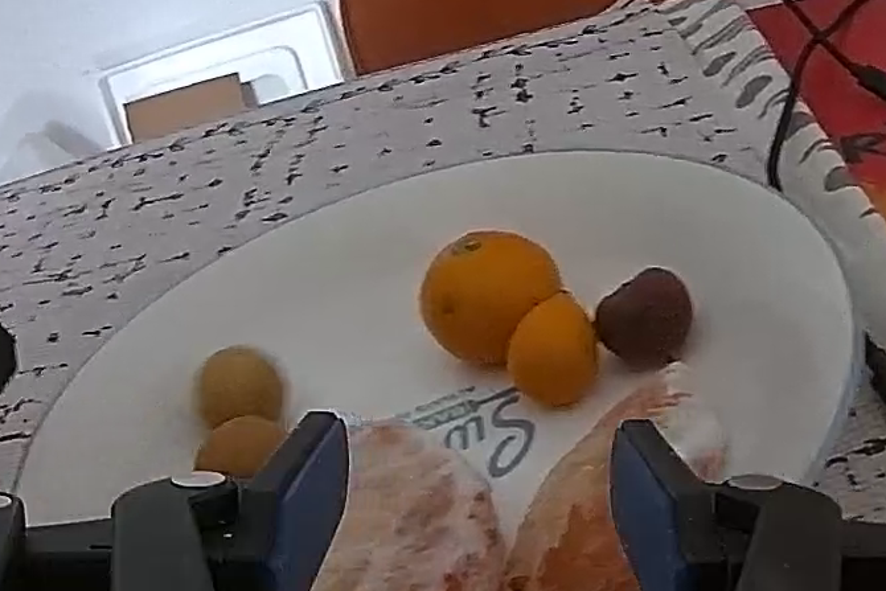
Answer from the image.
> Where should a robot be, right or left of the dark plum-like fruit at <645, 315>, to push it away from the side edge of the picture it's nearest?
right
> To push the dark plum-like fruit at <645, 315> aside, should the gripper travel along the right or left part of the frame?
right
